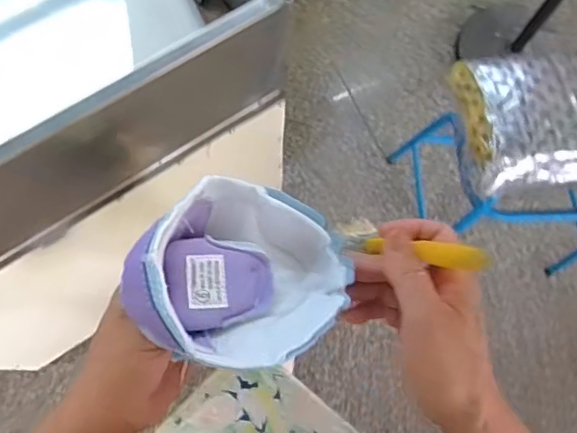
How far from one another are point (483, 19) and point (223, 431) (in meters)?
1.649

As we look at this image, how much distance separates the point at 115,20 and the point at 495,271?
1214 millimetres

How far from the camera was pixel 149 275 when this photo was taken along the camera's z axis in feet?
1.013

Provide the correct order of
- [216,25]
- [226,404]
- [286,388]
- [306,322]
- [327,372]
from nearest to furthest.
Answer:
[306,322], [216,25], [226,404], [286,388], [327,372]

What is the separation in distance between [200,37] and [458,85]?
1.790 ft

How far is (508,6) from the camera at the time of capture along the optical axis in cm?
176.6

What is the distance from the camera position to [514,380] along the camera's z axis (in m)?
1.495

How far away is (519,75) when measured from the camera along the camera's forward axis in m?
0.934

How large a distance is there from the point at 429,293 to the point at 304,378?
1158 mm

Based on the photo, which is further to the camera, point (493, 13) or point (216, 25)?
point (493, 13)

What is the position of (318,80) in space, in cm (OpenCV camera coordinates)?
(9.3, -41.9, 169.9)

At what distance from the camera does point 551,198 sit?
4.717 feet

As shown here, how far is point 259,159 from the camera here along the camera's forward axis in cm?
96.4

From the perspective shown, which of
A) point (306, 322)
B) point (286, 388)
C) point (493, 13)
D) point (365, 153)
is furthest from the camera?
point (493, 13)

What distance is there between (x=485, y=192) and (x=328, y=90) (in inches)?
33.10

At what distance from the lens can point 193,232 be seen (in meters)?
0.357

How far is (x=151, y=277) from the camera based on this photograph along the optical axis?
307 mm

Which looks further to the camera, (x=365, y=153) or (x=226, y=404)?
(x=365, y=153)

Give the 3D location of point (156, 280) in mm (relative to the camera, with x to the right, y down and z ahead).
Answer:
(-73, 35, 305)

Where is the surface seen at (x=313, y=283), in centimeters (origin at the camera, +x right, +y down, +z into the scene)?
(1.7, 4.5, 36.8)

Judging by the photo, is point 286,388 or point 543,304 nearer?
point 286,388

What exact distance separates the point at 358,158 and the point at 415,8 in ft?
1.866

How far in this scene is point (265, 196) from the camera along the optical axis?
358 mm
